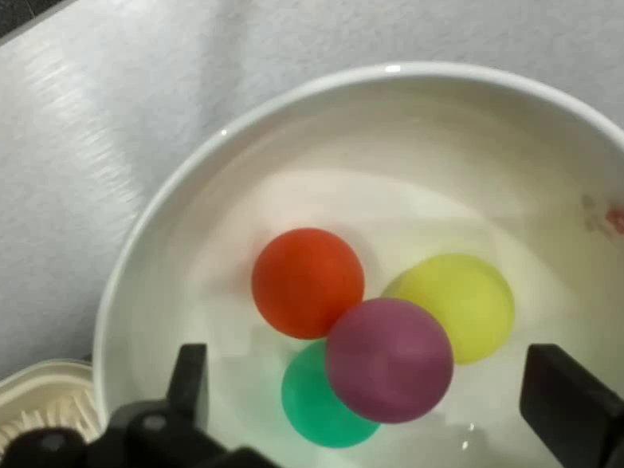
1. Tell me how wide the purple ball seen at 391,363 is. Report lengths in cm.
4 cm
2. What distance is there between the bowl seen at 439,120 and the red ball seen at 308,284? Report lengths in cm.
7 cm or so.
